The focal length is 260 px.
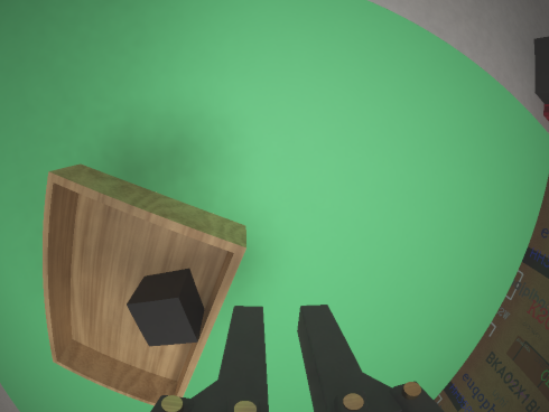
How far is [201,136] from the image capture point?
17.4 cm

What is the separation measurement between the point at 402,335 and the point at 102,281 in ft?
1.035

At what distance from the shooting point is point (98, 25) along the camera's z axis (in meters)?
0.138

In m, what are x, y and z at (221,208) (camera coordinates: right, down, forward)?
(-0.039, 0.002, 0.188)

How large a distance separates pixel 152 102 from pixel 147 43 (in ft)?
0.158

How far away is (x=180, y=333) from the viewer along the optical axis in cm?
16.2

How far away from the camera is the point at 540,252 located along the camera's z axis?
0.790ft

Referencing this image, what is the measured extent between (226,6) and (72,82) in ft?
0.437

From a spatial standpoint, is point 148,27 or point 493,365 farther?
point 493,365

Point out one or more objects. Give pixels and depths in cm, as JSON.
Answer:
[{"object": "cube", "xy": [167, 308], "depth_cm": 15.6}, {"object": "tray", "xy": [111, 269], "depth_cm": 18.7}]

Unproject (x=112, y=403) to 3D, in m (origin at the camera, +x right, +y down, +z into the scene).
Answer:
(-0.223, 0.274, 0.239)

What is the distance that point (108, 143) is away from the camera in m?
0.165

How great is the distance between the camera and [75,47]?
0.459 feet

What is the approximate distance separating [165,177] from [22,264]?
19.9 centimetres

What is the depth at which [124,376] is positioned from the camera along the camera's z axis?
199 millimetres

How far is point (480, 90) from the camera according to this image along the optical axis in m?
0.185

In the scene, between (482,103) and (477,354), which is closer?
(482,103)
